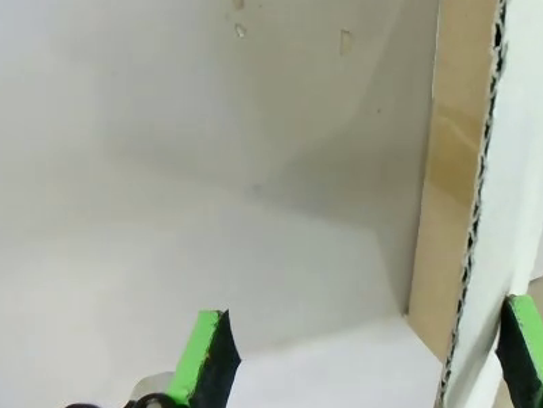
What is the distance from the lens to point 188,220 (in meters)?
0.242

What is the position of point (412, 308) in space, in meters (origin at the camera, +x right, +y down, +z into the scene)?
(0.093, 0.071, 0.312)

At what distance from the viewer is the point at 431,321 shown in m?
0.290

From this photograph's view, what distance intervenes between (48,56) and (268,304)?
17.7cm

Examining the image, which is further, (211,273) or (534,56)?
(211,273)

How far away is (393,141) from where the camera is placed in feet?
0.853

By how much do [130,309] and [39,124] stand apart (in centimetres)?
10.8

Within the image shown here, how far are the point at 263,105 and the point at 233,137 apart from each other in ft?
0.069

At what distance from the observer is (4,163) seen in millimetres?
202

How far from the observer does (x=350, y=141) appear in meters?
0.251

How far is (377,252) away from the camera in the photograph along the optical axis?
0.289 meters

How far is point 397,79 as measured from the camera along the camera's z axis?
0.802 feet

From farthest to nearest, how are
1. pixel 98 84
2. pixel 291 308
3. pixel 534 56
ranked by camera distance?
pixel 291 308
pixel 98 84
pixel 534 56

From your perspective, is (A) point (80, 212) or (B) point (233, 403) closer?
(A) point (80, 212)

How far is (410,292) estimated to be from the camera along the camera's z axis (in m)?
0.309

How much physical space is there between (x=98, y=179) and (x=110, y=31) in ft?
0.221

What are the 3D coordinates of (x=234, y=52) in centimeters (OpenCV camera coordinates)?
(-1.8, -6.8, 21.5)

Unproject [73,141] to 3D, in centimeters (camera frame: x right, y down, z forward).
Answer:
(-9.0, -2.7, 20.9)

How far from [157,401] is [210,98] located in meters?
0.150

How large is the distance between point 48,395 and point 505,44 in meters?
0.289

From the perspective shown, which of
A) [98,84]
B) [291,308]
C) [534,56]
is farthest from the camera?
[291,308]

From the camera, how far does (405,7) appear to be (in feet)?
0.750

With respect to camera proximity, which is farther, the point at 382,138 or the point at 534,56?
the point at 382,138
